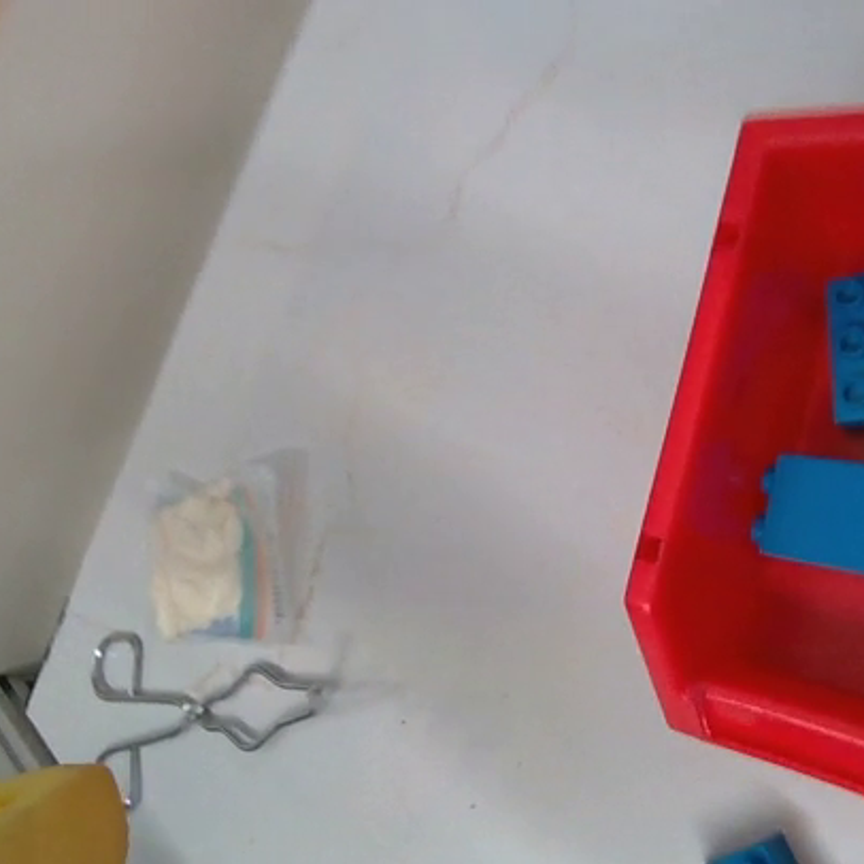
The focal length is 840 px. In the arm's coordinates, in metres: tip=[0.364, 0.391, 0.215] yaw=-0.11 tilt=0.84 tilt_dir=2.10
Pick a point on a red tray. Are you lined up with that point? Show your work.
Red tray: pixel (690, 490)
Spot straight below the gripper: (861, 724)
Gap right in the picture ~ -0.035 m
Gap up in the picture ~ 0.064 m
Picture right, in the arm's axes = (cos(yaw), sin(yaw)) = (cos(-0.11), sin(-0.11)) = (0.994, -0.110)
Picture up, in the arm's axes = (-sin(yaw), cos(yaw)) = (0.110, 0.994)
Move = gap right * picture right + gap up * picture up = -0.035 * (0.994, -0.110) + 0.064 * (0.110, 0.994) = (-0.028, 0.067) m
Target = tip + move = (0.364, 0.391) + (-0.028, 0.067) = (0.336, 0.458) m
Distance to move = sqrt((-0.028)**2 + 0.067**2) = 0.073 m
Lined up (within 0.02 m)? 0.073 >= 0.02, so no
